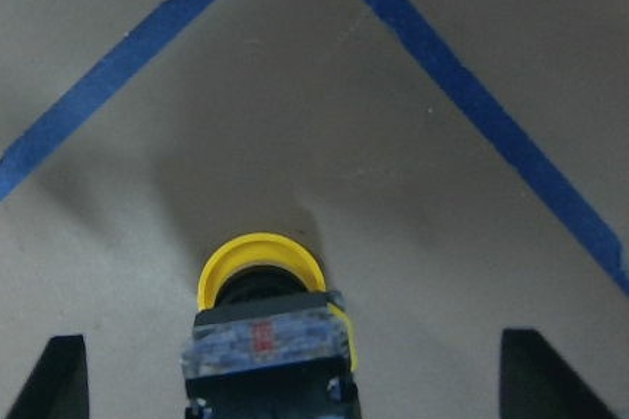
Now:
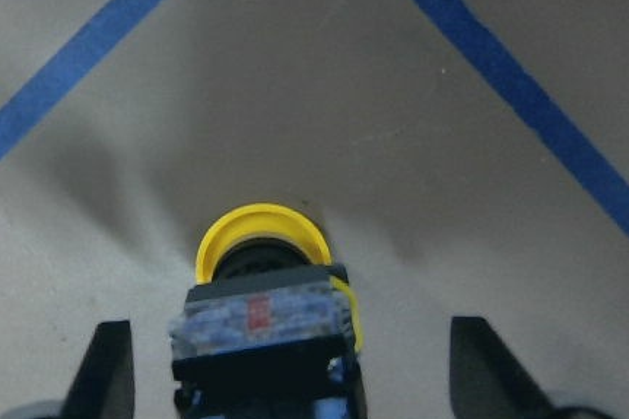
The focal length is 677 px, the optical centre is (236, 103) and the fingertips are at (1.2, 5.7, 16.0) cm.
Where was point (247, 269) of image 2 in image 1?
[248, 295]
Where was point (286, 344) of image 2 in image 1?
[290, 365]
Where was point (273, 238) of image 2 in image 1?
[272, 266]
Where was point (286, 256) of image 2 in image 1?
[285, 283]
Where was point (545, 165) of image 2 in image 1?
[524, 199]
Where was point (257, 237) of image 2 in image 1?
[257, 265]
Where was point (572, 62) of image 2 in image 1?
[548, 104]
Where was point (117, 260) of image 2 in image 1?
[123, 286]
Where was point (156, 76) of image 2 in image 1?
[164, 112]
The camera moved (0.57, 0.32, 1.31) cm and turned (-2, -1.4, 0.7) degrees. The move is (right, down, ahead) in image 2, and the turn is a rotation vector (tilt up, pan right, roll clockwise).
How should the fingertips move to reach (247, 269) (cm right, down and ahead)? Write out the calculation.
Match in image 1: (248, 295)
Lens distortion: small
With the camera's turn undone = (248, 295) rotated by (2, 1.4, -0.7) degrees = (267, 270)
Disparity in x = 267 − 247 = 20 px
Pixels from centre = 267 − 236 = 31 px
Depth = (focal length × move right − pixels from centre × move ahead) / disparity = (677 × 0.57 − 31 × 1.31) / 20 = (385.89 − 40.61) / 20 = 345.28 / 20 = 17.3 cm
Right of the camera = (x − centre x) × depth / focal length = (247 − 236) × 17.3 / 677 = 0.3 cm
Down from the camera = (y − centre y) × depth / focal length = (269 − 103) × 17.3 / 677 = 4.2 cm
From the fingertips = (right, down, depth) − fingertips = (0.3, 4.2, 17.3) − (1.2, 5.7, 16.0) = (-0.9, -1.5, 1.3) cm
Would the fingertips close on that exact spot? maybe
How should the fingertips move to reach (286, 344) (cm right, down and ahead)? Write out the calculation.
Match in image 1: (290, 365)
Lens distortion: small
With the camera's turn undone = (290, 365) rotated by (2, 1.4, -0.7) degrees = (309, 338)
Disparity in x = 309 − 286 = 23 px
Pixels from centre = 309 − 236 = 73 px
Depth = (focal length × move right − pixels from centre × move ahead) / disparity = (677 × 0.57 − 73 × 1.31) / 23 = (385.89 − 95.63) / 23 = 290.26 / 23 = 12.6 cm
Right of the camera = (x − centre x) × depth / focal length = (286 − 236) × 12.6 / 677 = 0.9 cm
Down from the camera = (y − centre y) × depth / focal length = (344 − 103) × 12.6 / 677 = 4.5 cm
From the fingertips = (right, down, depth) − fingertips = (0.9, 4.5, 12.6) − (1.2, 5.7, 16.0) = (-0.3, -1.2, -3.4) cm
Would the fingertips close on that exact spot? maybe
